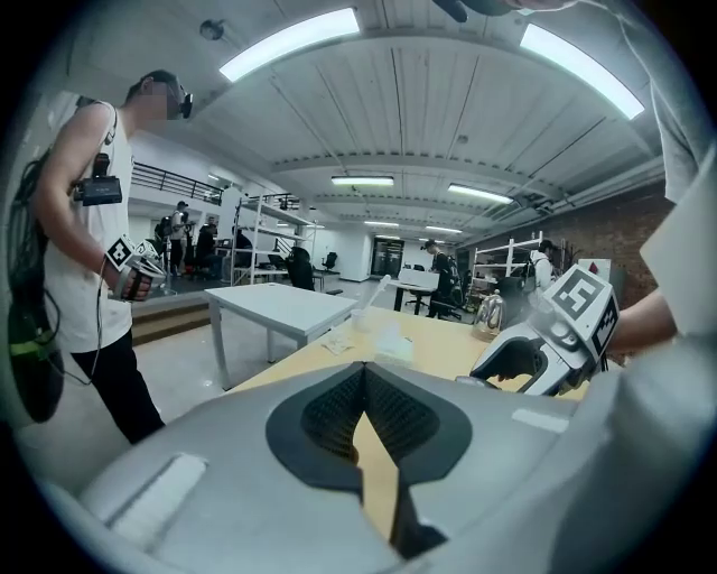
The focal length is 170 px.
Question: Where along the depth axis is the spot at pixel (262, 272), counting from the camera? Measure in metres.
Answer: 2.71 m

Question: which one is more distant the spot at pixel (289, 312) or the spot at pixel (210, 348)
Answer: the spot at pixel (210, 348)

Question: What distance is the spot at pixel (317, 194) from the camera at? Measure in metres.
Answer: 4.32 m

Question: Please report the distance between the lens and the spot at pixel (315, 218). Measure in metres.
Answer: 5.23 m

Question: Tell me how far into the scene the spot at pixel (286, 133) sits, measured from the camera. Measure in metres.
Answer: 1.92 m

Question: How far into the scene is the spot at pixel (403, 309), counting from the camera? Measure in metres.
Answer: 3.79 m

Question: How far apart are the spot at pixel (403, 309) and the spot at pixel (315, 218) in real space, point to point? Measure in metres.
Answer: 3.94 m

